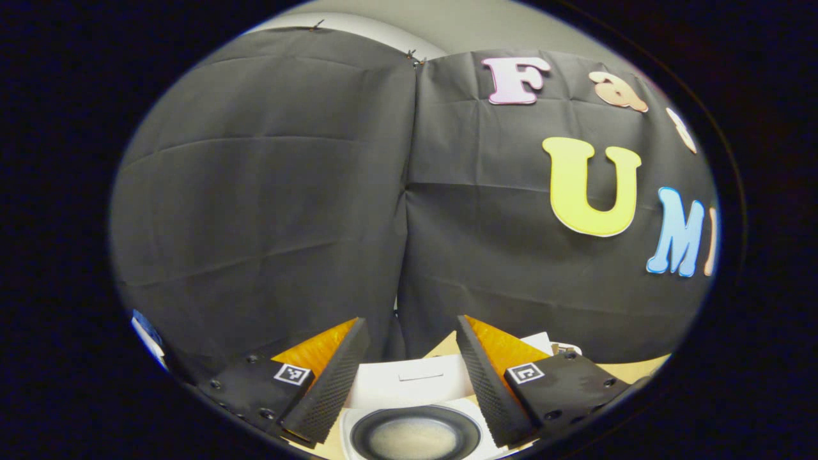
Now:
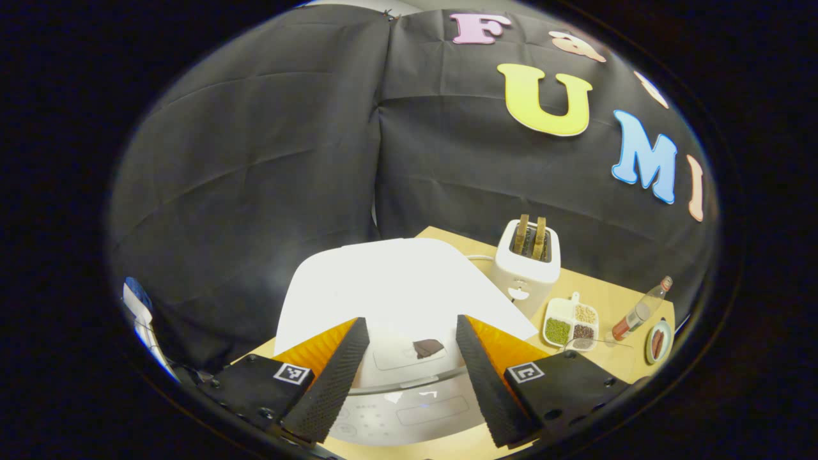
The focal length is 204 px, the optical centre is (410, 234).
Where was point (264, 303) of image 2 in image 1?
hidden
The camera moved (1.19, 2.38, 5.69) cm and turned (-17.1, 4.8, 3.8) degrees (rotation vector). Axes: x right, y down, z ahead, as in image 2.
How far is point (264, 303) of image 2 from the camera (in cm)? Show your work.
Same point in image 1: hidden, so can't triangulate
Depth by eye: about 54.5 cm
